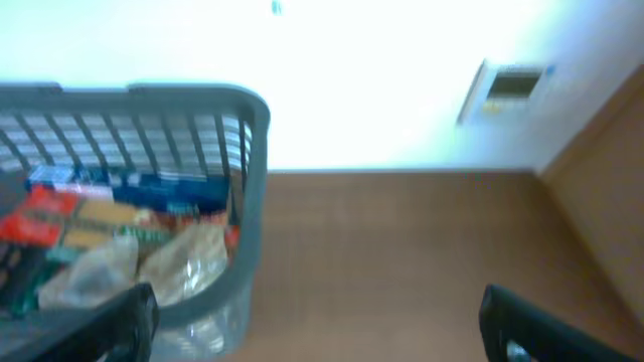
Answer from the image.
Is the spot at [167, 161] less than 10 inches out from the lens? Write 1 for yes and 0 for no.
0

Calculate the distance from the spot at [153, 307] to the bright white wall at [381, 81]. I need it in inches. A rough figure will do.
~21 inches

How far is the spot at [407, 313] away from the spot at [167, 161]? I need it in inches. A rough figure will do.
~17 inches

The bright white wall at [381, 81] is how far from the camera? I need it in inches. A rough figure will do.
~22 inches

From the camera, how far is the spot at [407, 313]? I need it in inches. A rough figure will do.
~20 inches

